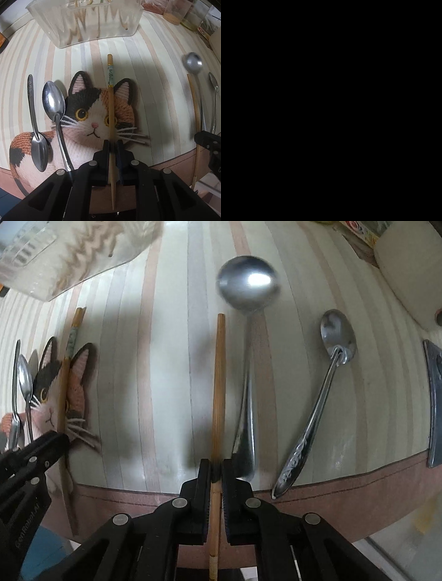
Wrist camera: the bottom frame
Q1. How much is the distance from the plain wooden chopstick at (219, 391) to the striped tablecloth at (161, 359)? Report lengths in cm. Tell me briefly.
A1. Close to 5.1 centimetres.

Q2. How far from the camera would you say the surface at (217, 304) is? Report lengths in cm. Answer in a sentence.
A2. It's roughly 13.9 centimetres from the lens.

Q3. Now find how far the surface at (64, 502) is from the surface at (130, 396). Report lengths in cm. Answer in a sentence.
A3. It's about 14.0 centimetres.

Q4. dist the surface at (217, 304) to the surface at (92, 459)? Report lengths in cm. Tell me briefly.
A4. Roughly 16.8 centimetres.

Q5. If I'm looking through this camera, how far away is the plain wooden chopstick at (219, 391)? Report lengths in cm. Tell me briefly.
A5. Estimated at 13.1 centimetres.

